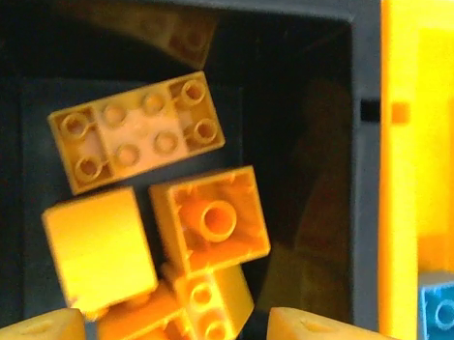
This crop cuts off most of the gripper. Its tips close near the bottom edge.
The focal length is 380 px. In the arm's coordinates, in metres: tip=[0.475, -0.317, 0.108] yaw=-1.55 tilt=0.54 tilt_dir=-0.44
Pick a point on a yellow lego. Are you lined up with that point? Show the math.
Yellow lego: pixel (95, 233)
Going straight down, the gripper lands at: (141, 285)
Gap right in the picture ≈ -0.017 m
Gap up in the picture ≈ 0.019 m
Picture right, in the arm's axes = (cos(yaw), sin(yaw)) = (cos(-1.55), sin(-1.55)) = (0.021, -1.000)
Picture up, in the arm's axes = (-sin(yaw), cos(yaw)) = (1.000, 0.021)
Move = gap right × picture right + gap up × picture up = -0.017 × (0.021, -1.000) + 0.019 × (1.000, 0.021) = (0.019, 0.017) m
Goal = tip + move = (0.475, -0.317) + (0.019, 0.017) = (0.494, -0.300) m
Length of the move = √(0.019² + 0.017²) = 0.025 m
Lined up (within 0.02 m)? 0.025 ≥ 0.02, so no
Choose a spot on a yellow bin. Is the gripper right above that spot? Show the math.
Yellow bin: pixel (435, 39)
Going straight down, the gripper lands at: (141, 285)
Gap right in the picture ≈ 0.090 m
Gap up in the picture ≈ 0.083 m
Picture right, in the arm's axes = (cos(yaw), sin(yaw)) = (cos(-1.55), sin(-1.55)) = (0.021, -1.000)
Picture up, in the arm's axes = (-sin(yaw), cos(yaw)) = (1.000, 0.021)
Move = gap right × picture right + gap up × picture up = 0.090 × (0.021, -1.000) + 0.083 × (1.000, 0.021) = (0.085, -0.088) m
Goal = tip + move = (0.475, -0.317) + (0.085, -0.088) = (0.560, -0.405) m
Length of the move = √(0.085² + (-0.088)²) = 0.122 m
Lined up (within 0.02 m)? 0.122 ≥ 0.02, so no
